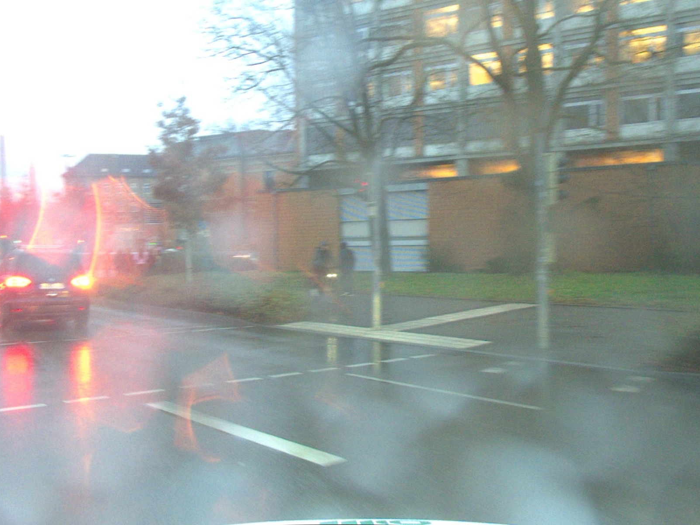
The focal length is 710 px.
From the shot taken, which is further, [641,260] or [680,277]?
[641,260]

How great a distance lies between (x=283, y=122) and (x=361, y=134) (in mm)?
3196

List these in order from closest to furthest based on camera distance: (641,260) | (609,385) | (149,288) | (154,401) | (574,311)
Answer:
1. (154,401)
2. (609,385)
3. (574,311)
4. (149,288)
5. (641,260)

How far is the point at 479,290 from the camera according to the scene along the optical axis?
839 inches

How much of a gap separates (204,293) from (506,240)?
2026 centimetres

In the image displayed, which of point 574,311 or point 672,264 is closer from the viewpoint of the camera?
point 574,311

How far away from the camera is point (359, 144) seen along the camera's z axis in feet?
77.4

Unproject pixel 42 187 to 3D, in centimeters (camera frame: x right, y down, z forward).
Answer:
(-1563, -364, 3564)

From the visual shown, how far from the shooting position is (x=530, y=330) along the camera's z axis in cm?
1405

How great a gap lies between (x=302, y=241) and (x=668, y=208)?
20664mm

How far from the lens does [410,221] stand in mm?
39372

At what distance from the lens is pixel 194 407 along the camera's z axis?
728 cm

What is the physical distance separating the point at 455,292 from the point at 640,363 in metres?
11.5

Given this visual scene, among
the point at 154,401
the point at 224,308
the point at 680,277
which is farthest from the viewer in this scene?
the point at 680,277

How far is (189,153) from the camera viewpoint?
20.8 m

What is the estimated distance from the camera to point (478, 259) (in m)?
36.9

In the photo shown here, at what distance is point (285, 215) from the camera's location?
44.0 m

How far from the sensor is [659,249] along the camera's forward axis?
2987 cm

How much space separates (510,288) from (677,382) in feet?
37.7

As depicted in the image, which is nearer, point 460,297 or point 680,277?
point 460,297

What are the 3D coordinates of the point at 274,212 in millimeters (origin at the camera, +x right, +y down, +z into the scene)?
(-4727, -3001, 44380)

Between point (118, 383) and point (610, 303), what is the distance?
42.4 ft

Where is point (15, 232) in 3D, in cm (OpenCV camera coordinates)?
(-1682, -146, 3530)
